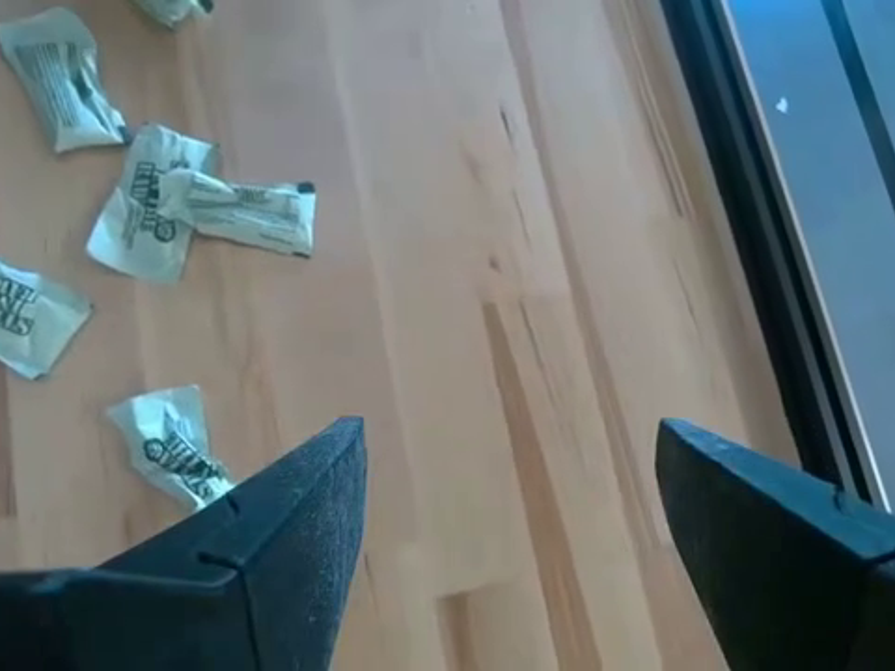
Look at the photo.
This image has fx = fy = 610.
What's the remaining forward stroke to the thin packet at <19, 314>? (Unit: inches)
4.1 in
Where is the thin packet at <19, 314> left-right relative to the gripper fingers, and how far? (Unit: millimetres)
left 167 mm
